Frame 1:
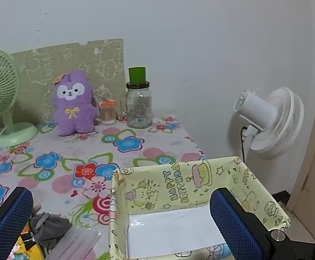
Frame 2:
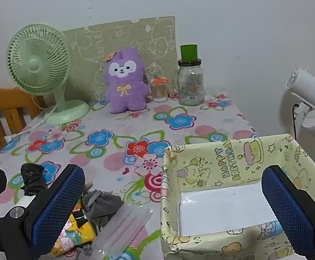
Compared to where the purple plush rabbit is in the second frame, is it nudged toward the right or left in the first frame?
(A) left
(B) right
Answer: (A) left
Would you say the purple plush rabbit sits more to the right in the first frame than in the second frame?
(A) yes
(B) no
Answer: (B) no
